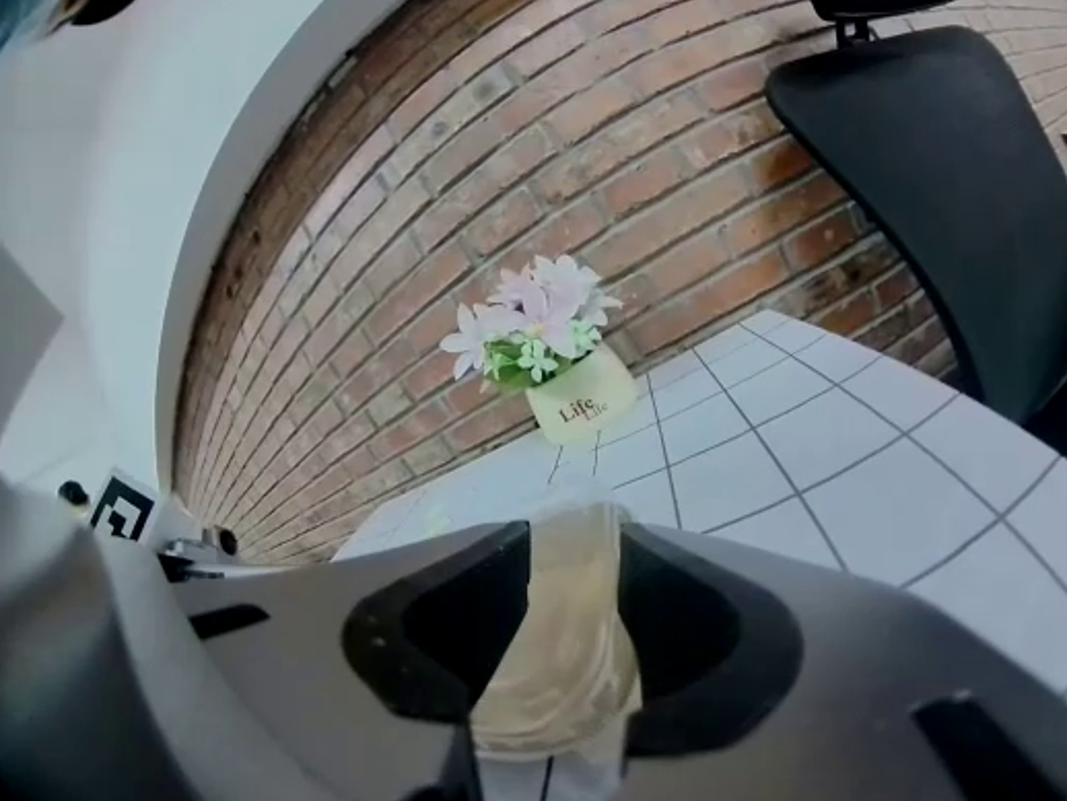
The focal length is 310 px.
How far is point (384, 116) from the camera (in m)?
0.359
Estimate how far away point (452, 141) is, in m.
0.365
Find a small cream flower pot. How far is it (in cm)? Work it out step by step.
Location: (581, 406)
Opposite edges: (540, 425), (629, 373)
Size in pixels = sqrt((629 - 540)^2 + (425 - 373)^2) = 103 px
Actual size: about 11.6 cm
Distance = focal length * actual size / size in pixels = 310 * 11.6 / 103 = 34.9 cm
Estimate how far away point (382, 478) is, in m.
0.608
